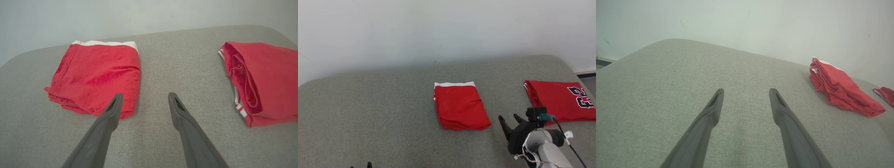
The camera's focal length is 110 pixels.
Q: Guess how far the garment at (97, 74) is from the lens.
A: around 20.9 cm
Q: Which is farther away in this picture, the spot at pixel (190, 53) or the spot at pixel (103, 67)?
A: the spot at pixel (190, 53)
Q: The spot at pixel (46, 160) closer than the spot at pixel (147, 19)?
A: yes
Q: Is the spot at pixel (191, 126) less than 10 cm from the camera?
A: yes
